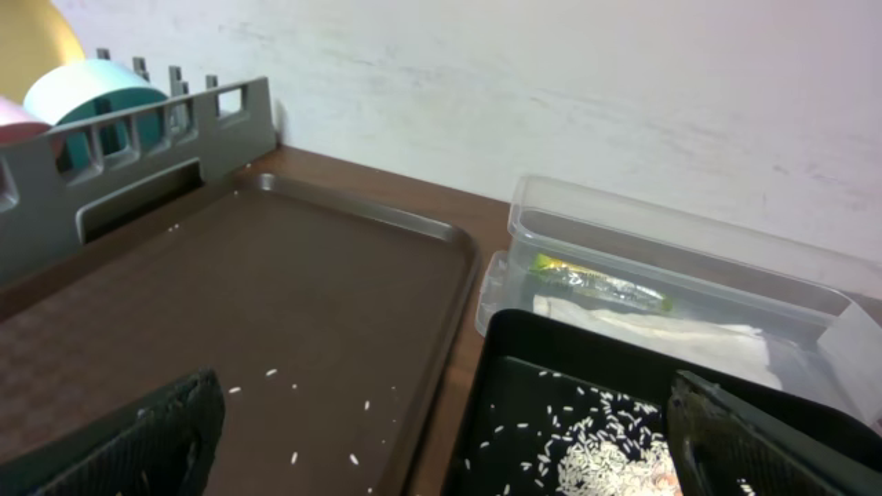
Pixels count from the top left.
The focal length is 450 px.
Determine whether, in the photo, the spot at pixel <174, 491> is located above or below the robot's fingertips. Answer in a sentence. The spot at pixel <174, 491> appears below the robot's fingertips in the photo.
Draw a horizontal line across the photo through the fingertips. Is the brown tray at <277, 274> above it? Yes.
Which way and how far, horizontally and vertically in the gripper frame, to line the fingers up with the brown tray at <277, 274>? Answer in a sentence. The in-plane displacement from the gripper axis to the brown tray at <277, 274> amounts to 14.1 cm left and 11.4 cm down.
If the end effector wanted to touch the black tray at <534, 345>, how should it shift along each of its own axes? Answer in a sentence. Using the gripper's own axes, the move from the fingertips to the black tray at <534, 345> is 7.4 cm right, 14.4 cm down and 21.4 cm forward.
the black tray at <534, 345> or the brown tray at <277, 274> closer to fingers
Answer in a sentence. The jaws are nearer to one of the black tray at <534, 345> and the brown tray at <277, 274>, namely the black tray.
